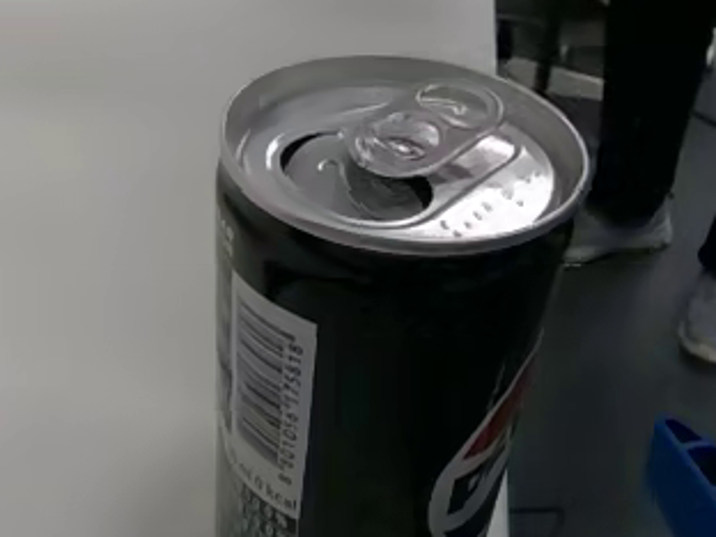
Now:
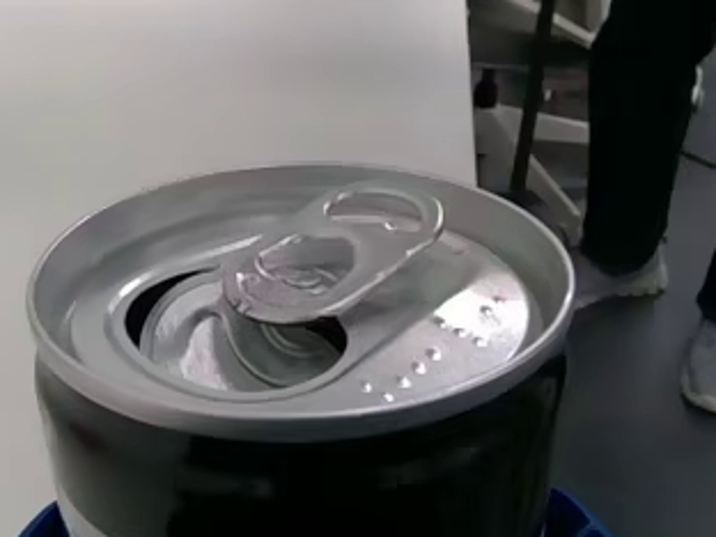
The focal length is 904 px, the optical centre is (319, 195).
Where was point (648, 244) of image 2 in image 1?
[655, 197]
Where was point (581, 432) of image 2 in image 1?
[578, 376]
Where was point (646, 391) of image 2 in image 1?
[643, 340]
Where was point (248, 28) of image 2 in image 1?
out of view
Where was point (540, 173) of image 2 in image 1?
hidden
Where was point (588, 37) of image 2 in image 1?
out of view
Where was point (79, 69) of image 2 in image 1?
out of view
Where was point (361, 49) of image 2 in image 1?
out of view
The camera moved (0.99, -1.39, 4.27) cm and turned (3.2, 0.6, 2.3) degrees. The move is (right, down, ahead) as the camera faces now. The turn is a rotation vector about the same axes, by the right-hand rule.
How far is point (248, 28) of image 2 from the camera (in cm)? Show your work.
Same point in image 1: out of view, so can't triangulate
Depth ~ 44.0 cm
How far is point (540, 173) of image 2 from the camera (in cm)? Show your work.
Same point in image 1: hidden, so can't triangulate
Depth ~ 178.9 cm
